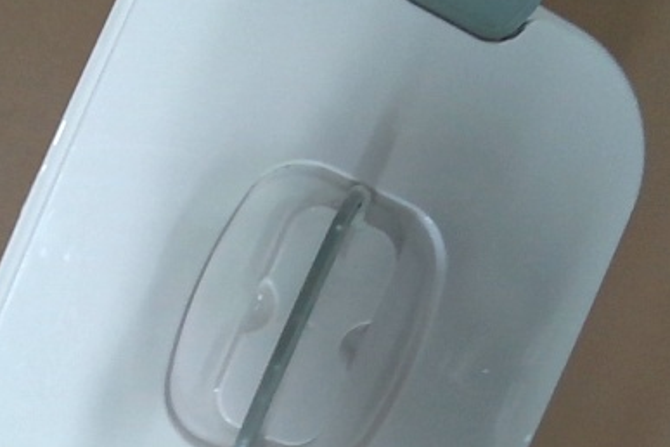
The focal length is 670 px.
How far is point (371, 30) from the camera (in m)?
0.26
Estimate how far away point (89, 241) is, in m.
0.26
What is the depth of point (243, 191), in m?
0.27
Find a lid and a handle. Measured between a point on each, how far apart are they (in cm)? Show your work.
Lid: pixel (142, 222), depth ≈ 25.9 cm
Handle: pixel (298, 323), depth ≈ 28.0 cm
Gap across the image ≈ 7.3 cm
Depth gap = 28.0 − 25.9 = 2.1 cm
Total distance = √(gap across the image² + depth gap²) = √(7.3² + 2.1²) = 7.6 cm
